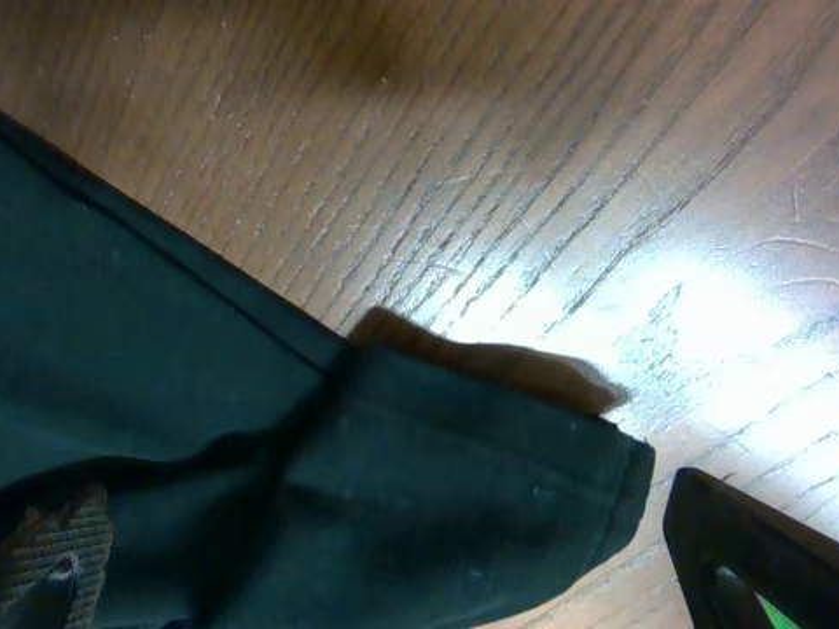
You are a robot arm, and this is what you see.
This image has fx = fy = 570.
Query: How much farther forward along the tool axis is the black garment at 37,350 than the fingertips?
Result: around 7.4 centimetres
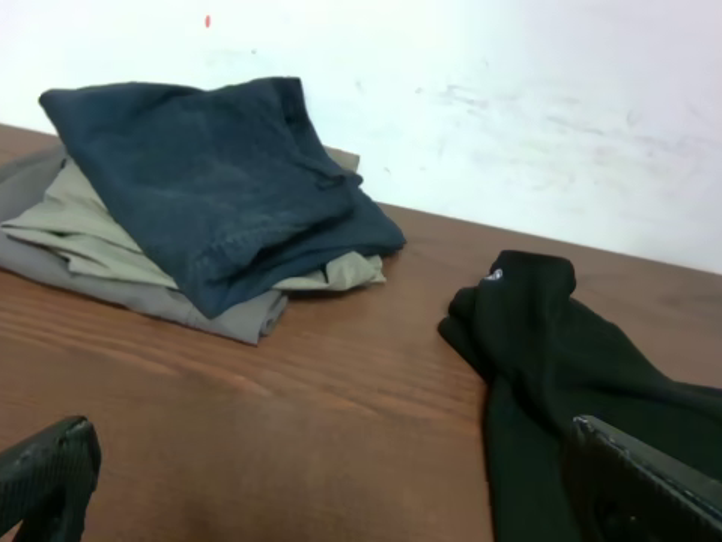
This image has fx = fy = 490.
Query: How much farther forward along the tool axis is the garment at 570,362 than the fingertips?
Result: around 20.5 centimetres
